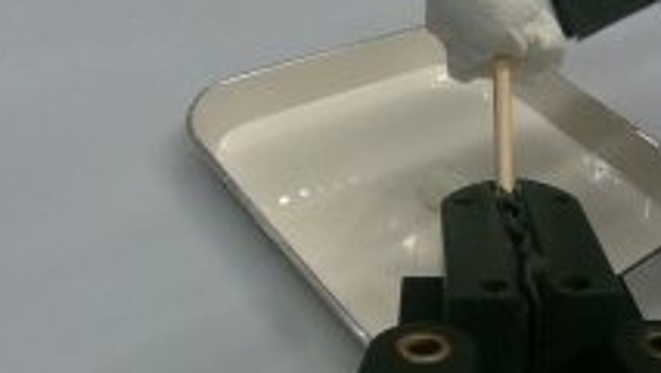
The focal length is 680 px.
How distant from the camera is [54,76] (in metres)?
0.294

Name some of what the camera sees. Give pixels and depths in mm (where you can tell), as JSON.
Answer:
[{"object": "thin wooden skewer", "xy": [504, 132]}, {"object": "shallow white metal tray", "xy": [252, 107], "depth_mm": 271}]

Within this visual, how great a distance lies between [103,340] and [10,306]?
30 millimetres

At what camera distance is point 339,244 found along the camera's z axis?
0.227 meters

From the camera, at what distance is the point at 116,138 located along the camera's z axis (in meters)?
0.267

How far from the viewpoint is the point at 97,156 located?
0.847ft

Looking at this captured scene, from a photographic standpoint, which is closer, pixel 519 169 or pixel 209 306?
pixel 209 306

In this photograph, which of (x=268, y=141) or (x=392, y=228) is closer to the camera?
(x=392, y=228)

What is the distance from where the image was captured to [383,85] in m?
0.298

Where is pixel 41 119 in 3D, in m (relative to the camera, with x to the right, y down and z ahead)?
(-0.105, -0.024, 0.273)

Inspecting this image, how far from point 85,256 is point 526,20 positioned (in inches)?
5.94

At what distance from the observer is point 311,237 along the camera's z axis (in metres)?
0.228

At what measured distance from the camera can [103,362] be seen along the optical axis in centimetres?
19.3

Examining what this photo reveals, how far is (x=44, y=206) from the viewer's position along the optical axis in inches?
9.37

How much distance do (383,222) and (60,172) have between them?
0.370 ft

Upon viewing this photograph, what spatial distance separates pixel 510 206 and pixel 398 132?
175 millimetres

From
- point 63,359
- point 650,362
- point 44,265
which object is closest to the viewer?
point 650,362

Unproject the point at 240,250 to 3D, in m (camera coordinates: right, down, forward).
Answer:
(-0.028, 0.021, 0.226)
